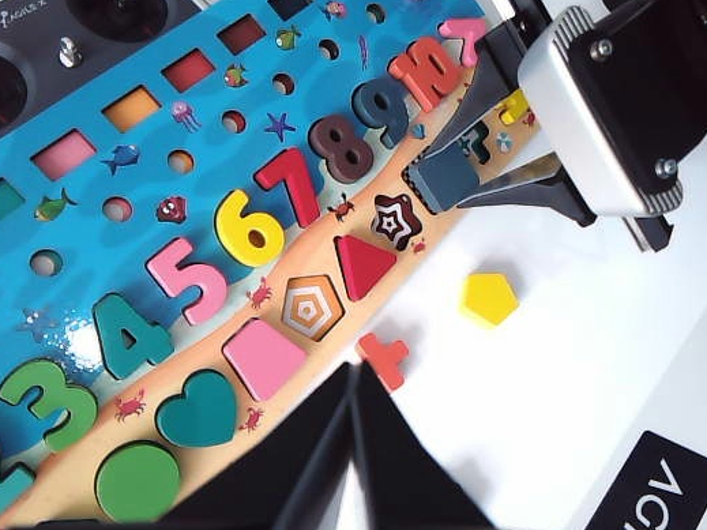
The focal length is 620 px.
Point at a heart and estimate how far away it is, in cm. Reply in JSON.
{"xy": [198, 409], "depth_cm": 28.8}
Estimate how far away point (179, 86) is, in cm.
31.3
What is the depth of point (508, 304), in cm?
36.3
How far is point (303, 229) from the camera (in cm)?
33.0
